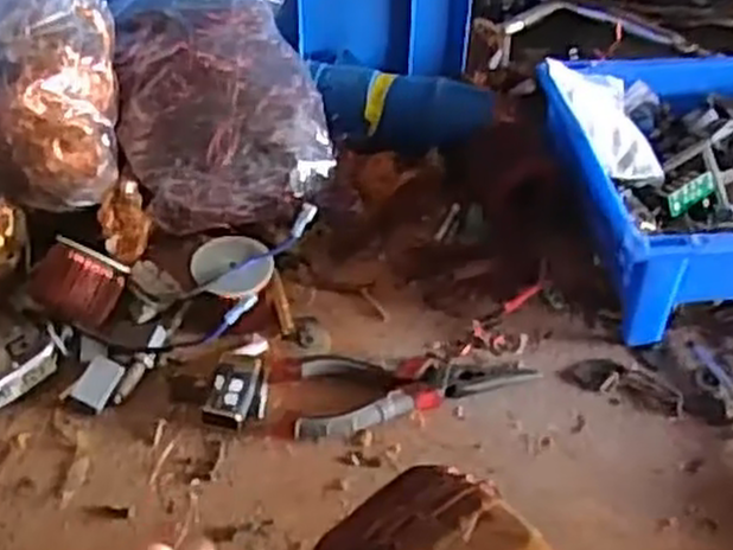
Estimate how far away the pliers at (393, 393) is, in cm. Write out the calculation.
Opposite edges: (272, 377), (538, 374)
True size parallel to the image plane ≈ 16.0 cm
Size in the image = √((538 − 272)² + (377 − 374)²) = 266 px
Focal length ≈ 930 px
Depth = focal length × true size ÷ size in the image = 930 × 16.0 ÷ 266 = 55.9 cm
